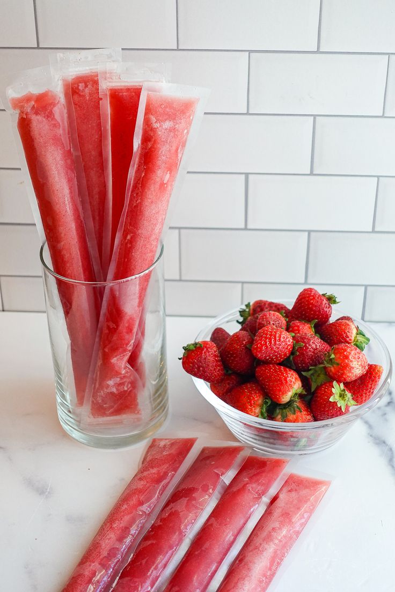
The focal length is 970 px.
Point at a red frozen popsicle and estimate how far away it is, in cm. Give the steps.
Pixel: (139, 249)
Edge pixels: (101, 416), (170, 97)
Apparent size = √((170 - 101)² + (416 - 97)²) = 326 px
True size ≈ 25.9 cm
Depth = focal length × true size / apparent size = 970 × 25.9 / 326 = 77.1 cm
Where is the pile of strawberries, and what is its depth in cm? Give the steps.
Pixel: (286, 360)
Edge pixels: (180, 359), (381, 368)
Apparent size = √((381 - 180)² + (368 - 359)²) = 201 px
True size ≈ 17.0 cm
Depth = focal length × true size / apparent size = 970 × 17.0 / 201 = 82.0 cm
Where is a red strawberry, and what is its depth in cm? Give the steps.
Pixel: (279, 382)
Edge pixels: (256, 369), (303, 393)
Apparent size = √((303 - 256)² + (393 - 369)²) = 53 px
True size ≈ 4.3 cm
Depth = focal length × true size / apparent size = 970 × 4.3 / 53 = 78.7 cm
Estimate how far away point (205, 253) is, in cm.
100.7
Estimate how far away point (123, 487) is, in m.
0.810
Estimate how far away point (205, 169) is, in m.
0.951
